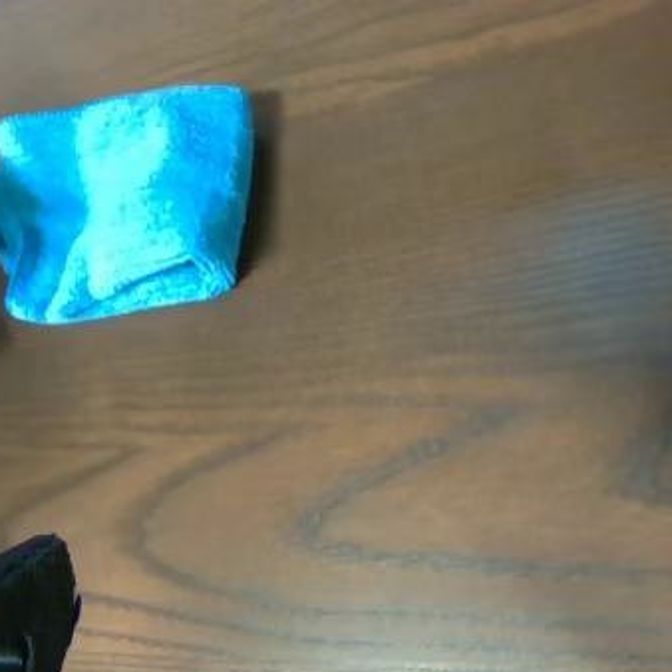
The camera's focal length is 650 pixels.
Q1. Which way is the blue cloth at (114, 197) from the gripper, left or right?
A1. left

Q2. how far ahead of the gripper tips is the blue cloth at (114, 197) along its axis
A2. 10.5in

